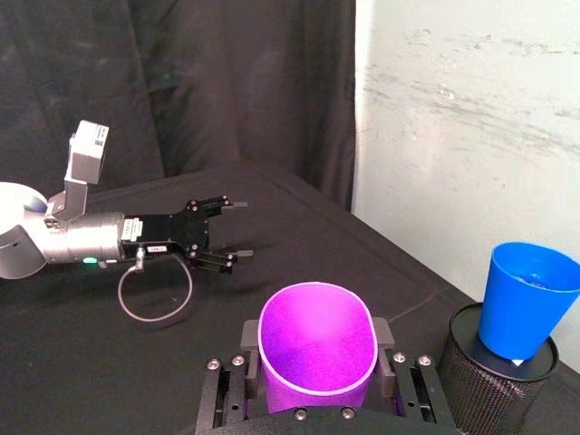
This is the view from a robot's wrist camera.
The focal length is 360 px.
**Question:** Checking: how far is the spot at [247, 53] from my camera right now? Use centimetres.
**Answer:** 79.4 cm

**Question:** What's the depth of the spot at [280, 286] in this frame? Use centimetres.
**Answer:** 50.9 cm

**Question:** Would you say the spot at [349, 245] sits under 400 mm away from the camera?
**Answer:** no

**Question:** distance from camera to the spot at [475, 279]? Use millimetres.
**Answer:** 795 mm

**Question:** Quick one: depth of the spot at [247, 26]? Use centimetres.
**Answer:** 76.7 cm

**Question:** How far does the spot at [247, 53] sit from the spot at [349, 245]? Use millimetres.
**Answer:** 497 mm

